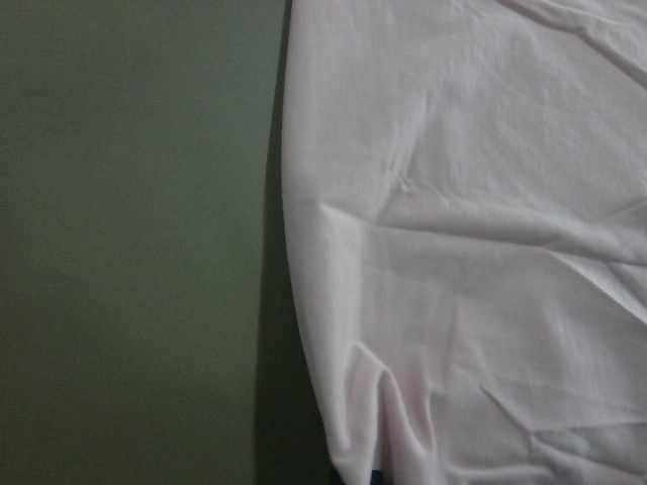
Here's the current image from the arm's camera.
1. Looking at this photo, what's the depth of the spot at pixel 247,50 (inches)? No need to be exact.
~7 in.
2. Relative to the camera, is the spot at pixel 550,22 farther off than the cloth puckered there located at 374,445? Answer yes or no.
Yes.
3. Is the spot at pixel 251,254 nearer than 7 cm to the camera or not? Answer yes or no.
No.
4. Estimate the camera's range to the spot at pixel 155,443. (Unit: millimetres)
~151 mm.
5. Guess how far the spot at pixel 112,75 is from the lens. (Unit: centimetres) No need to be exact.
~17 cm.
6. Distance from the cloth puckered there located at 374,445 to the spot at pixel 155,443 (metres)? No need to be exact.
~0.07 m.
